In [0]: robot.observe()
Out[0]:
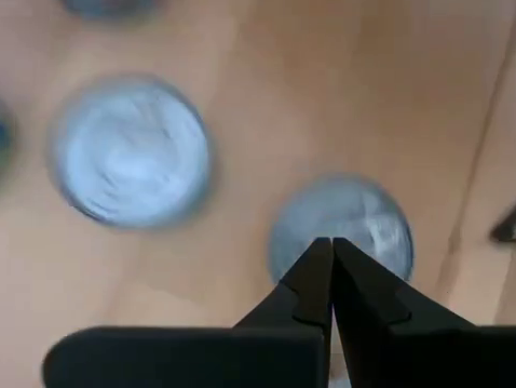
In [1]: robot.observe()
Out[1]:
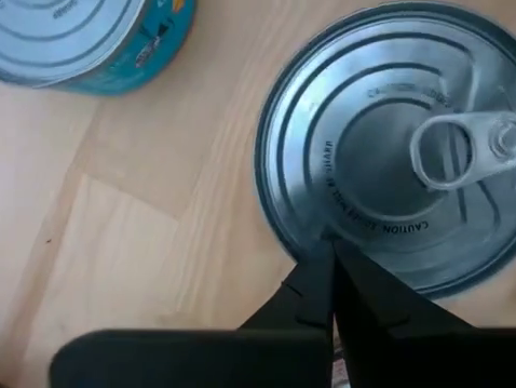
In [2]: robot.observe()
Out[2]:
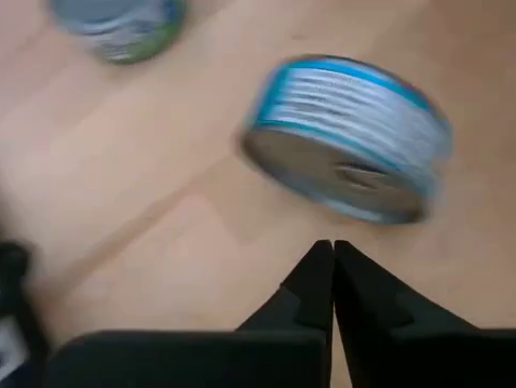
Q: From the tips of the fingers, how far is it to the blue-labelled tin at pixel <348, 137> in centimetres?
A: 4.0 centimeters.
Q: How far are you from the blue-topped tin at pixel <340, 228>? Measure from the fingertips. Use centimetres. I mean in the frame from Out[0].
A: 12.0 centimeters.
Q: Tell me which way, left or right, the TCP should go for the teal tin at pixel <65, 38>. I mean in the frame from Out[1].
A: Left.
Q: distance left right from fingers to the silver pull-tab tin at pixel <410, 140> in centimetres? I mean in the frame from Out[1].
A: Right by 3.1 centimeters.
